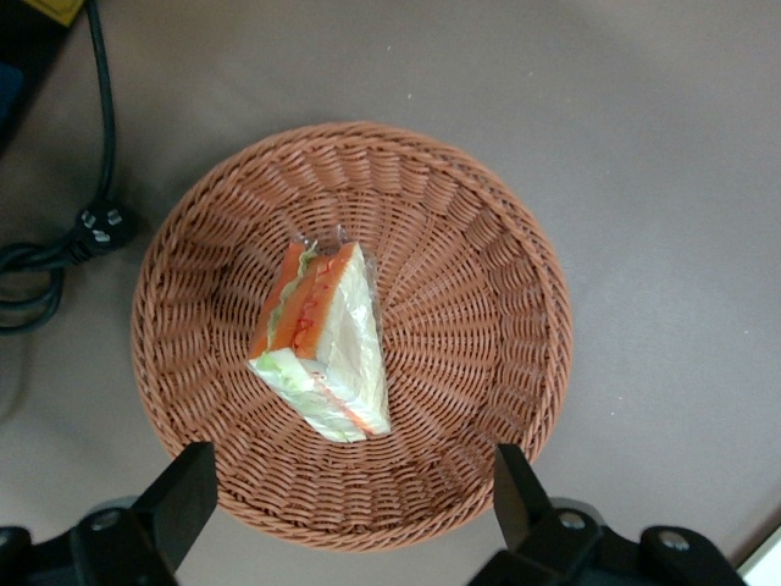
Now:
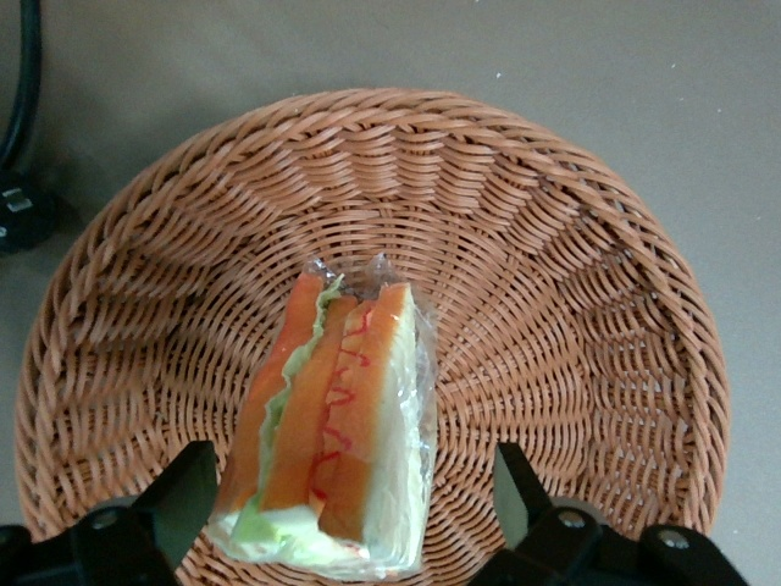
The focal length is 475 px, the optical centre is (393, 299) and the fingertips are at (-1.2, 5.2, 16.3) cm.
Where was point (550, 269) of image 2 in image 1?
[456, 224]
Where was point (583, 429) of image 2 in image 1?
[494, 331]
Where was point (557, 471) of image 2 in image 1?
[479, 362]
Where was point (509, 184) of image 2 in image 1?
[413, 172]
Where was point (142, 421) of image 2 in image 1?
[203, 351]
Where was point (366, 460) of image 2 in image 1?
[320, 327]
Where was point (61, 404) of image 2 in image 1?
[156, 337]
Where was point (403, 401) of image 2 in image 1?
[352, 310]
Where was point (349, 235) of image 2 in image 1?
[320, 215]
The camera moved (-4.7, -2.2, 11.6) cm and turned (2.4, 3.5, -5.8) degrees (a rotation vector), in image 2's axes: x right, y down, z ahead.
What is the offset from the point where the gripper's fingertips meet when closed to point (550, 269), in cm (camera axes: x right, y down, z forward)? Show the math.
Match in image 1: (456, 224)
Lens distortion: small
With the camera's turn undone = (456, 224) rotated by (-2.4, -3.5, 5.8) degrees = (433, 250)
Parallax in x = 433 - 550 = -117 px
Pixels from centre = 433 - 393 = 40 px
Depth = (focal length * move right - pixels from centre * move ahead) / parallax = (475 * (-4.7) - 40 * 11.6) / (-117) = (-2232.5 - 464) / (-117) = -2696.5 / (-117) = 23.0 cm
Right of the camera = (x - centre x) * depth / focal length = (550 - 393) * 23.0 / 475 = 7.6 cm
Down from the camera = (y - centre y) * depth / focal length = (269 - 299) * 23.0 / 475 = -1.5 cm
Offset = (right, down, depth) - fingertips = (7.6, -1.5, 23.0) - (-1.2, 5.2, 16.3) = (8.8, -6.7, 6.7) cm
Between the fingers? no
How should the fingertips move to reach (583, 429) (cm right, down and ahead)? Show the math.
Match in image 1: (494, 331)
Lens distortion: small
With the camera's turn undone = (494, 331) rotated by (-2.4, -3.5, 5.8) degrees = (460, 359)
Parallax in x = 460 - 583 = -123 px
Pixels from centre = 460 - 393 = 67 px
Depth = (focal length * move right - pixels from centre * move ahead) / parallax = (475 * (-4.7) - 67 * 11.6) / (-123) = (-2232.5 - 777.2) / (-123) = -3009.7 / (-123) = 24.5 cm
Right of the camera = (x - centre x) * depth / focal length = (583 - 393) * 24.5 / 475 = 9.8 cm
Down from the camera = (y - centre y) * depth / focal length = (429 - 299) * 24.5 / 475 = 6.7 cm
Offset = (right, down, depth) - fingertips = (9.8, 6.7, 24.5) - (-1.2, 5.2, 16.3) = (11.0, 1.5, 8.2) cm
Between the fingers? no
